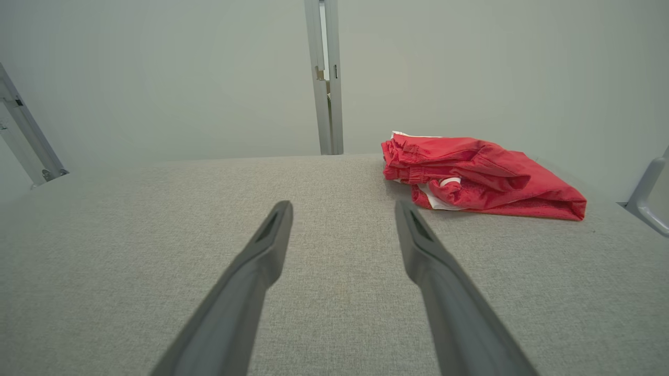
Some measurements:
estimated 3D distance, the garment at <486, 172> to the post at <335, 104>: 543mm.
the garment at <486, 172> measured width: 87mm.
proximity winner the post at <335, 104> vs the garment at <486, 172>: The garment.
